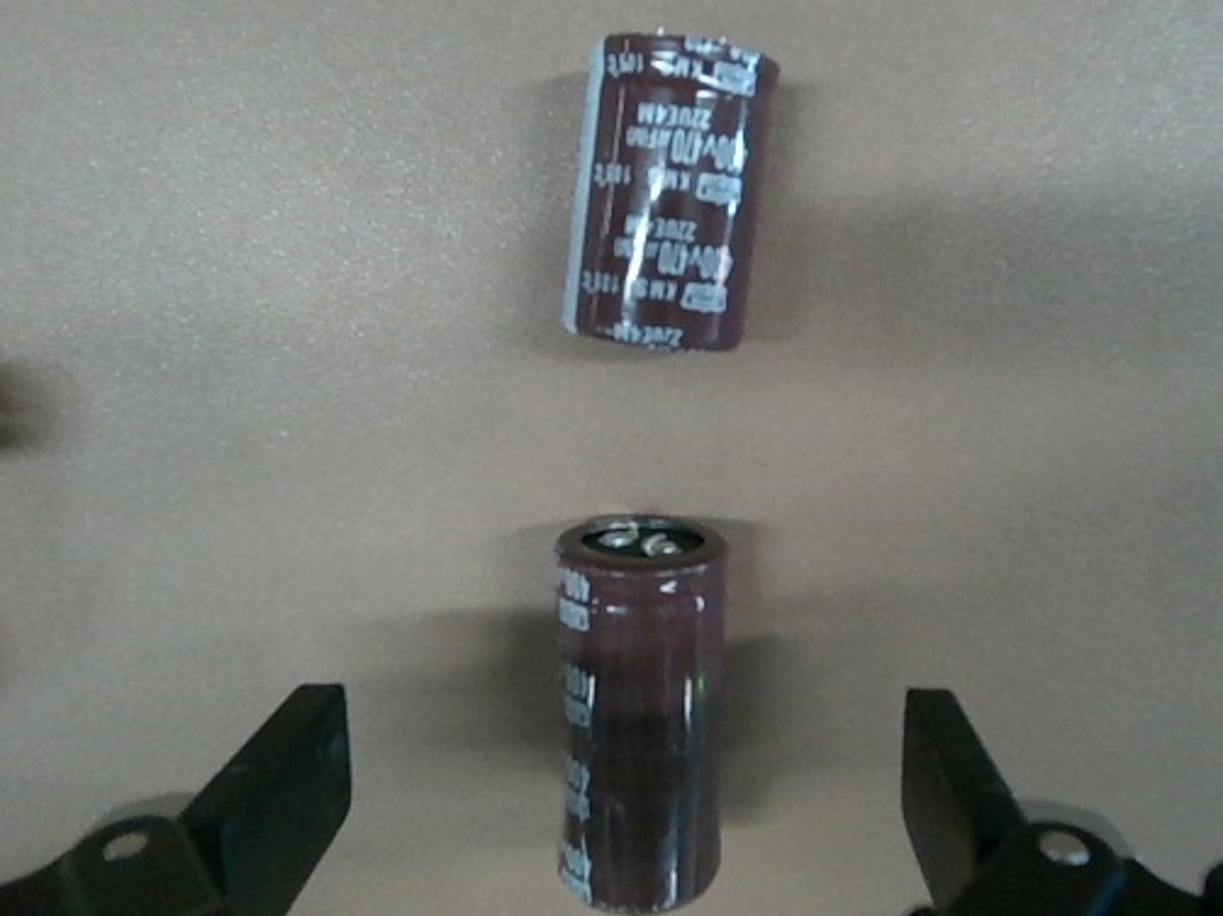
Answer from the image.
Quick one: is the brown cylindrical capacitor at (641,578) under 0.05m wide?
yes

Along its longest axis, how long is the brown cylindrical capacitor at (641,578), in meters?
about 0.066m

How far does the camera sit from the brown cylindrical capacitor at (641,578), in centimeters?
about 15.1cm

